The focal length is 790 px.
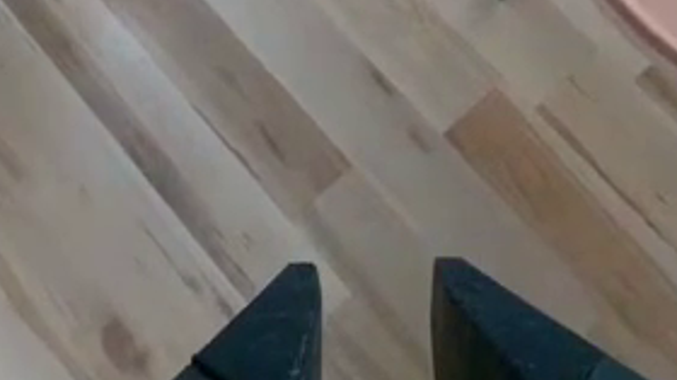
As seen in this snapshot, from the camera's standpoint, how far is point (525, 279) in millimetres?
395

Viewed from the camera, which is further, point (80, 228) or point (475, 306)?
point (80, 228)

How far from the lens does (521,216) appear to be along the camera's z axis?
15.74 inches

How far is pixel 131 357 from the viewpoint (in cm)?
40.7

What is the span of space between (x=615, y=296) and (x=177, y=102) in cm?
24.6

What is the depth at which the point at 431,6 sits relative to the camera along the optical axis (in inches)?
16.56

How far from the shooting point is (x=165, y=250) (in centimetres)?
41.4

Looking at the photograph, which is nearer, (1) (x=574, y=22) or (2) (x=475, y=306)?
(2) (x=475, y=306)

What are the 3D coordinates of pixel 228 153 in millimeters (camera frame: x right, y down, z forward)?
(-59, -20, 419)

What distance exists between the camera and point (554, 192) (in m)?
0.400

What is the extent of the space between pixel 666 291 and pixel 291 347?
13.83 inches

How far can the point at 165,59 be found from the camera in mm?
430

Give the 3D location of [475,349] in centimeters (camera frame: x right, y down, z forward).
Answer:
(1.4, 1.7, 8.5)

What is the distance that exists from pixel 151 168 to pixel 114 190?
2.3cm

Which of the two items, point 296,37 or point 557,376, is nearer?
point 557,376

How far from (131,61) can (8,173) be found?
0.304 feet

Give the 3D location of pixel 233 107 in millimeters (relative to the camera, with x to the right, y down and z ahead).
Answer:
(-57, -45, 423)

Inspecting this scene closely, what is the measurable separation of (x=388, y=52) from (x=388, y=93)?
2.3 centimetres

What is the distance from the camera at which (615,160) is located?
399mm

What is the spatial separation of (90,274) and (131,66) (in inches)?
4.58

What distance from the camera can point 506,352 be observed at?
7.8 centimetres
